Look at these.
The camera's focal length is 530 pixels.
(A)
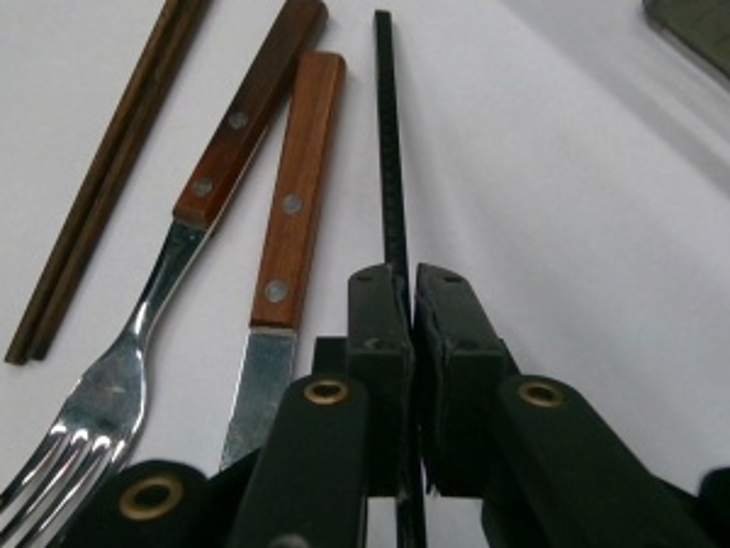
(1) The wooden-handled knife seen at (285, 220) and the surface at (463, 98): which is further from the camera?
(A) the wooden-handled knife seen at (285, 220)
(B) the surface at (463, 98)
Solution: (B)
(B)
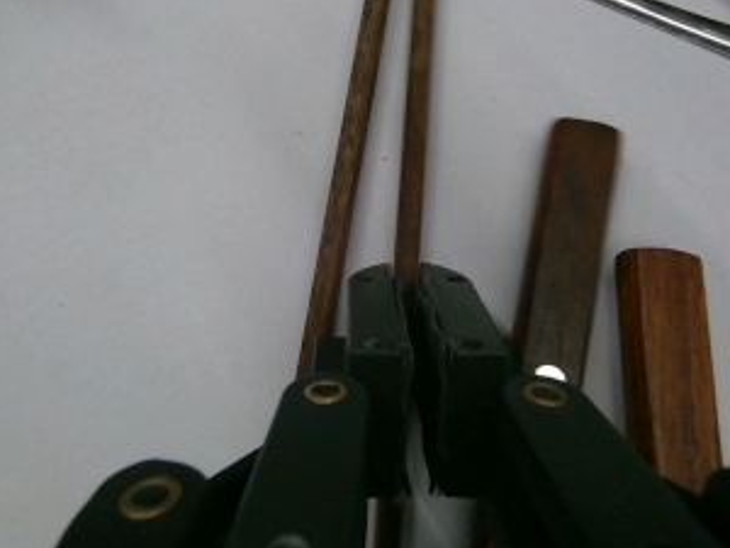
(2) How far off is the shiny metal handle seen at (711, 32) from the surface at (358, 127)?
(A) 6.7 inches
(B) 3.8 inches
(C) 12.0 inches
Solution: (B)
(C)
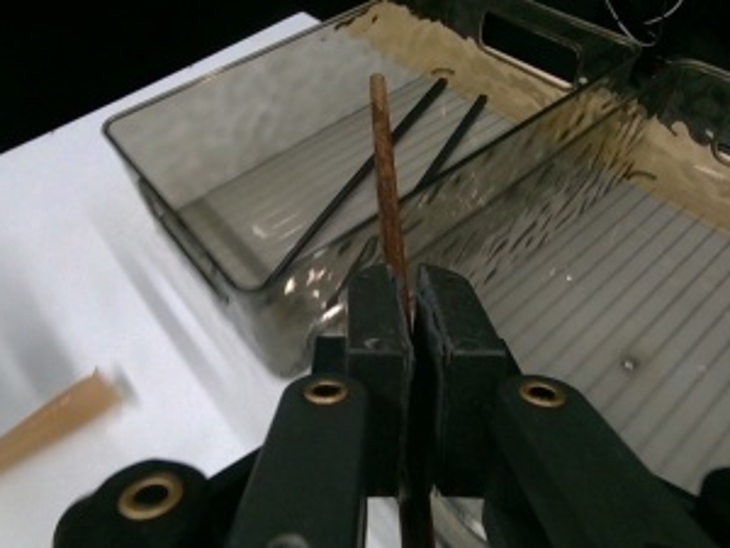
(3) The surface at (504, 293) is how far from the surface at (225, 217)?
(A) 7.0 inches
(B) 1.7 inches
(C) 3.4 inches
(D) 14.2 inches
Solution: (A)
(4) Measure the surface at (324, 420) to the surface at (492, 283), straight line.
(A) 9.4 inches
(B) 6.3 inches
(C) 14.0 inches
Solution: (A)
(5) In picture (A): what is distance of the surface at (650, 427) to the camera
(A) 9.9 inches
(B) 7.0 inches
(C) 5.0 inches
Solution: (C)
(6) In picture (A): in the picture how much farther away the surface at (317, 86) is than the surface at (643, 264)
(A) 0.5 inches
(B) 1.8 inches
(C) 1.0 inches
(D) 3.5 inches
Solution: (C)
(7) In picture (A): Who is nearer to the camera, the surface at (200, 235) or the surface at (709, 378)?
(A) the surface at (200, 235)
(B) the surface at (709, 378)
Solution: (B)
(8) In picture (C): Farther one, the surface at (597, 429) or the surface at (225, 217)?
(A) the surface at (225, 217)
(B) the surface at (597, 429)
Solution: (A)
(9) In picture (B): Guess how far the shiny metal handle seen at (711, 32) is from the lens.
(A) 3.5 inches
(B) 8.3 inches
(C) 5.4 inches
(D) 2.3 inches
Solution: (C)
